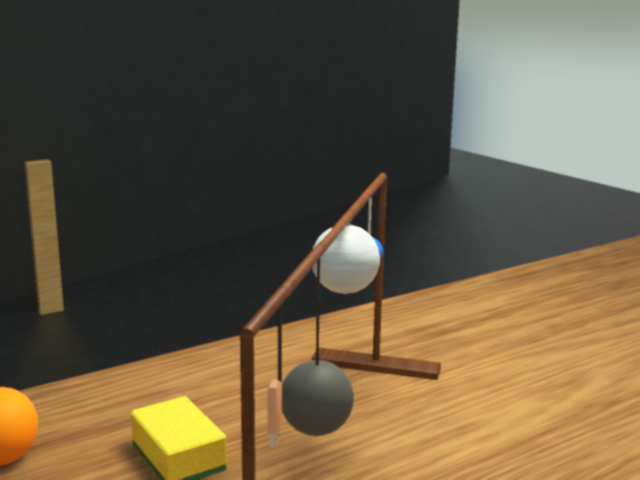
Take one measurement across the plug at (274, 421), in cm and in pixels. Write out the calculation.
True size ≈ 5.2 cm
Endpoints: (274, 379), (274, 446)
Size in pixels = 446 - 379 = 67 px
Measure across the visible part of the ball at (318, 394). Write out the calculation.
True size ≈ 6.0 cm
Endpoints: (318, 365), (318, 435)
Size in pixels = 435 - 365 = 70 px
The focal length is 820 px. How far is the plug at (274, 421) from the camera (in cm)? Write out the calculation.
Distance from the camera = focal length * true size / size in pixels = 820 * 5.2 / 67 = 63.6 cm
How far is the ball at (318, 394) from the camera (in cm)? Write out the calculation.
Distance from the camera = focal length * true size / size in pixels = 820 * 6.0 / 70 = 70.3 cm
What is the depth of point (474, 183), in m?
5.547
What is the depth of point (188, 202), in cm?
404.2
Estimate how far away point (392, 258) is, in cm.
400.9
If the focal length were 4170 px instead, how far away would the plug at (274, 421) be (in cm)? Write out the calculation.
Distance from the camera = focal length * true size / size in pixels = 4170 * 5.2 / 67 = 323.6 cm
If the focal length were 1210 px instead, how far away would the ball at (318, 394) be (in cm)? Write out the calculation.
Distance from the camera = focal length * true size / size in pixels = 1210 * 6.0 / 70 = 103.7 cm
